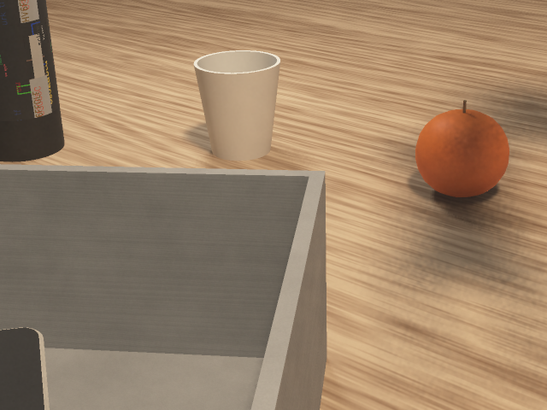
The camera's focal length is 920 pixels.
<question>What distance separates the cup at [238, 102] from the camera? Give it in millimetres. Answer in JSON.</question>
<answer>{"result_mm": 812}</answer>
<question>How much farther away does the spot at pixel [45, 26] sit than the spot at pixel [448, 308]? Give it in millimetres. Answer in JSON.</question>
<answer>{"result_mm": 245}</answer>
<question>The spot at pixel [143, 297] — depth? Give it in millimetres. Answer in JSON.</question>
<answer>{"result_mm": 536}</answer>
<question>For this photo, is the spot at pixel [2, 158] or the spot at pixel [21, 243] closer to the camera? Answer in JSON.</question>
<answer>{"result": "spot at pixel [21, 243]"}</answer>
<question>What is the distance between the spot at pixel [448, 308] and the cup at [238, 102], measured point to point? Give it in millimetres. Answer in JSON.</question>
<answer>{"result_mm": 306}</answer>
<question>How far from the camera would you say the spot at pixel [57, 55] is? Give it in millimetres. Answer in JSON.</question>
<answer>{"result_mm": 1212}</answer>
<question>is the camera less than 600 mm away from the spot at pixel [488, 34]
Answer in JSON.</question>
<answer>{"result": false}</answer>
